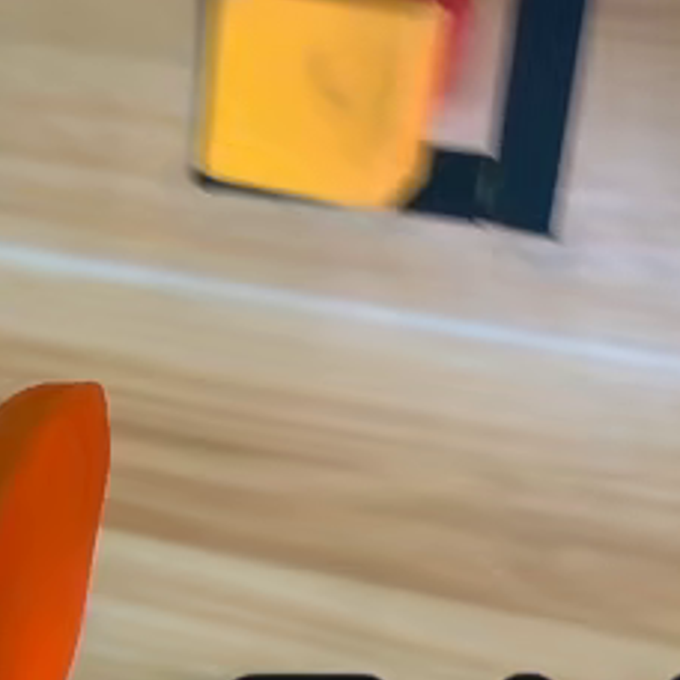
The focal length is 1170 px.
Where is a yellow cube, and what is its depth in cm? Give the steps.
Pixel: (320, 70)
Edge pixels: (205, 75), (432, 108)
Apparent span = sqrt((432 - 205)**2 + (108 - 75)**2) = 229 px
Actual span ~ 4.6 cm
Distance = focal length * actual span / apparent span = 1170 * 4.6 / 229 = 23.5 cm
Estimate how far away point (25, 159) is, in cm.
33.9
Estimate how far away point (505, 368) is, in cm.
33.0
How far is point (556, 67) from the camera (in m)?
0.297
